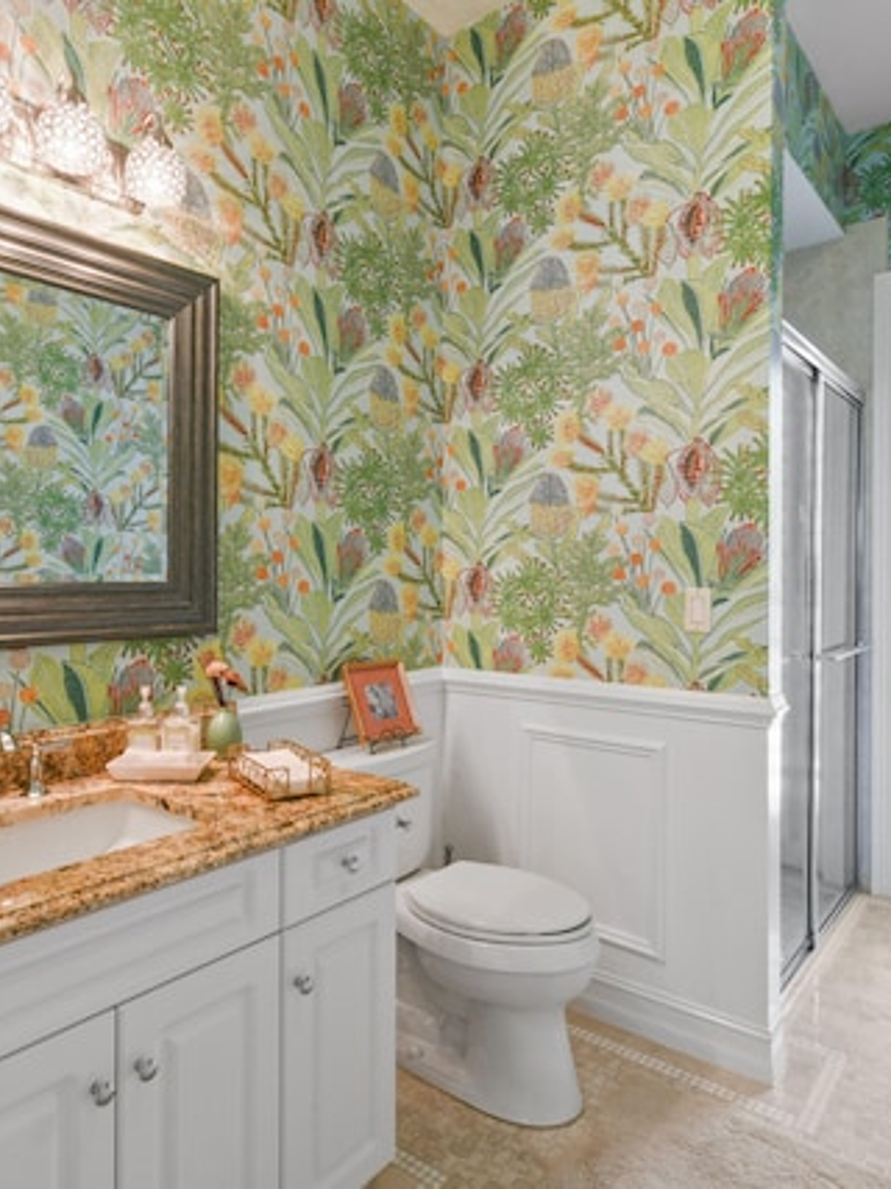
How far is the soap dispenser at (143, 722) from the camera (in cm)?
173.2
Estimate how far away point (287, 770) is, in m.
1.617
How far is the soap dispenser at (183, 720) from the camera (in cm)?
169.3
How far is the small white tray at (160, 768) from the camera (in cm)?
163.8
